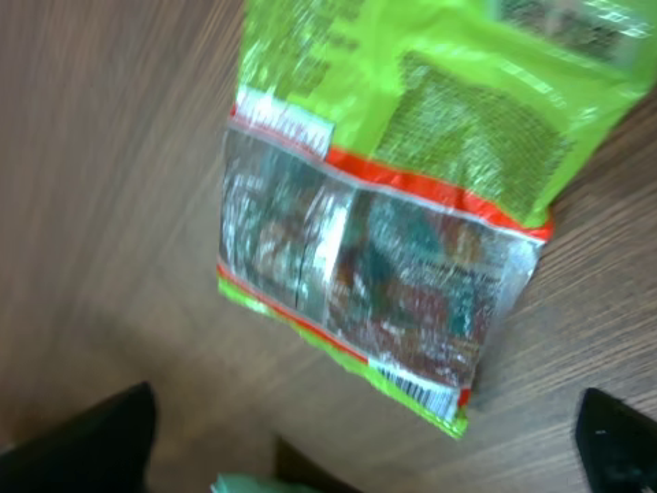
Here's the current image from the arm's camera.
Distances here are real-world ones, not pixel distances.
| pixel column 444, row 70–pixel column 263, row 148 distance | 80 millimetres |
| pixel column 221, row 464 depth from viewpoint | 319 millimetres |
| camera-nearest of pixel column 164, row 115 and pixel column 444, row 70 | pixel column 444, row 70 |
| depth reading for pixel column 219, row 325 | 272 millimetres |
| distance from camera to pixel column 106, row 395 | 380 millimetres |
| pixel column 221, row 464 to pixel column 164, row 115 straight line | 236 millimetres |
